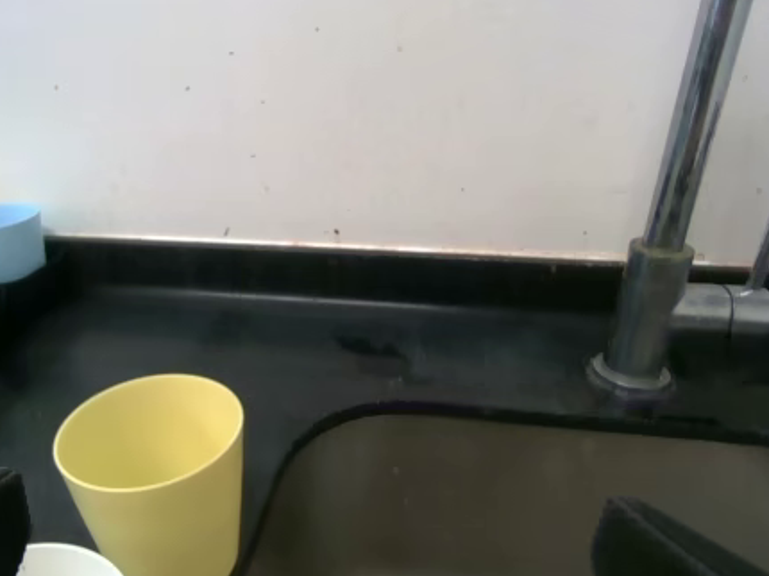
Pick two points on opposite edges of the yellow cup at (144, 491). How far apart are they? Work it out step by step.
True span ~ 6.8 cm
Endpoints: (70, 491), (240, 491)
Apparent span = 240 - 70 = 170 px
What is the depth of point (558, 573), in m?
0.278
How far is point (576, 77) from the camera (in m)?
0.425
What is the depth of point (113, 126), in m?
0.509
